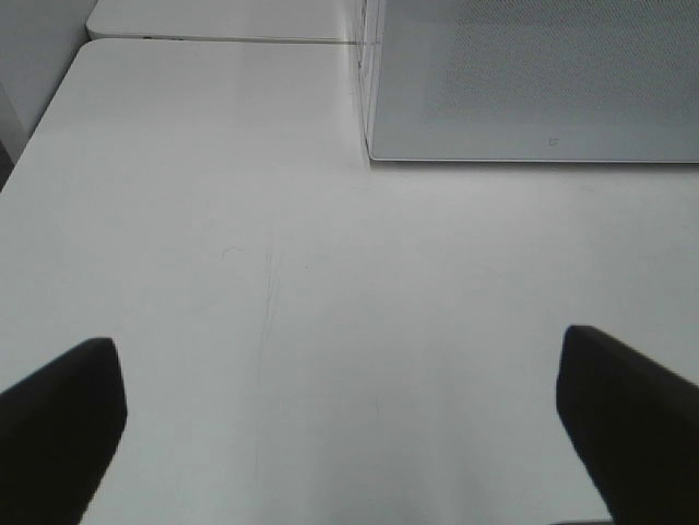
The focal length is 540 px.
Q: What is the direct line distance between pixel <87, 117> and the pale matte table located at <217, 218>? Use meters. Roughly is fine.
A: 0.22 m
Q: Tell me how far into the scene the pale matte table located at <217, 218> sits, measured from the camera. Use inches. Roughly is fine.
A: 19 in
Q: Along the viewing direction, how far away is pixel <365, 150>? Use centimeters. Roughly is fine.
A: 56 cm
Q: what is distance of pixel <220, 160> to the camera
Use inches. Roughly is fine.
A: 21 in
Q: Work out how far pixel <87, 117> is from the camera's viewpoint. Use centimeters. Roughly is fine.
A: 58 cm
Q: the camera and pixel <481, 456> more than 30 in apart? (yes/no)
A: no
